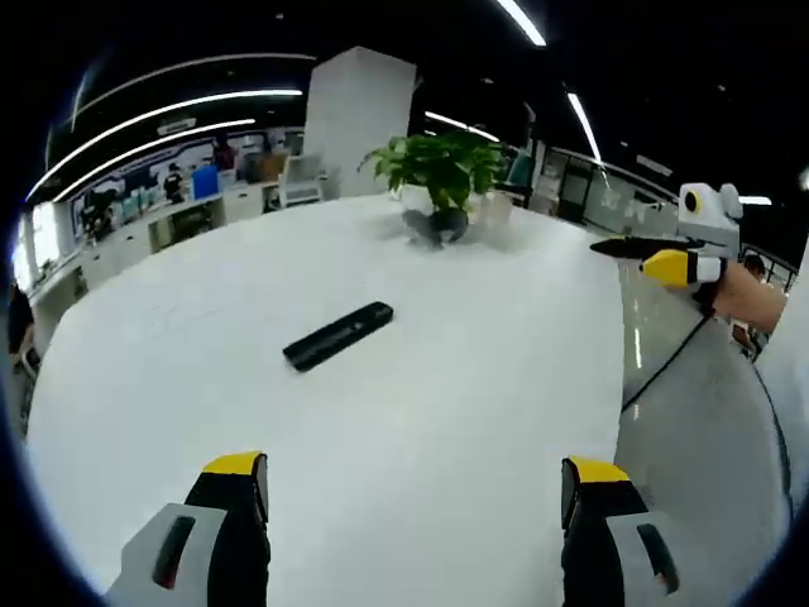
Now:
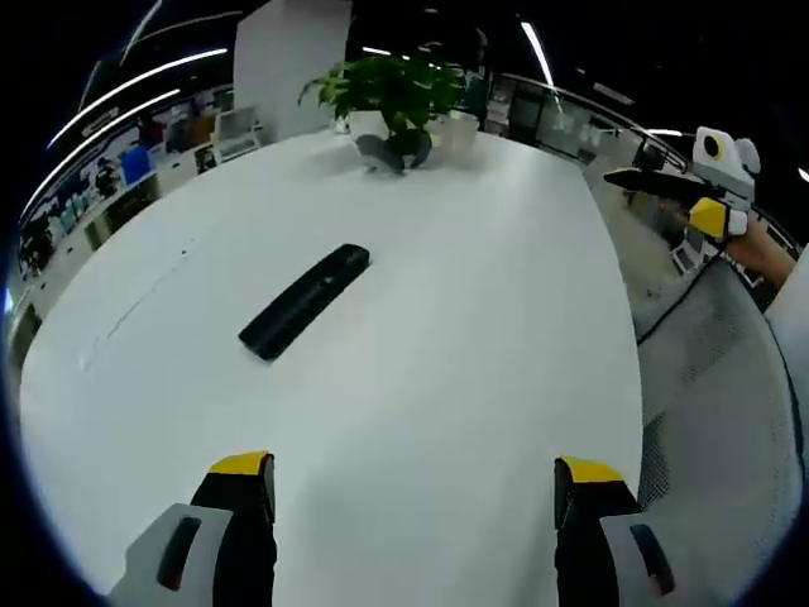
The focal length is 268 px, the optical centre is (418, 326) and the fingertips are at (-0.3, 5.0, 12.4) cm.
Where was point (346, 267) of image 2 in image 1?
[375, 319]
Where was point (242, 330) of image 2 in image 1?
[286, 348]
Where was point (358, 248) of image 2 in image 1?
[386, 306]
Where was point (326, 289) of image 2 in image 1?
[356, 332]
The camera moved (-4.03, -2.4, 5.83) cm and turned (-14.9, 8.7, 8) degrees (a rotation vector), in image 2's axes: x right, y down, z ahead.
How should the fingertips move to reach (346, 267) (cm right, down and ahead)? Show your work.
In image 1: (375, 319)
Lens distortion: too large to triangulate
Estimated depth ≈ 24.9 cm
Right of the camera ≈ -7.0 cm
Down from the camera ≈ -5.7 cm
Offset = (right, down, depth) − fingertips = (-7.0, -5.7, 24.9) − (-0.3, 5.0, 12.4) = (-6.7, -10.7, 12.5) cm
If I closed now, would that point be between the fingertips? no
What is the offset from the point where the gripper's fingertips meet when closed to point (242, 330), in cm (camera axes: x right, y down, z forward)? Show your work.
In image 1: (286, 348)
Lens distortion: too large to triangulate
Estimated depth ≈ 19.1 cm
Right of the camera ≈ -15.0 cm
Down from the camera ≈ 0.3 cm
Offset = (right, down, depth) − fingertips = (-15.0, 0.3, 19.1) − (-0.3, 5.0, 12.4) = (-14.7, -4.7, 6.7) cm
If I closed now, would that point be between the fingertips? no
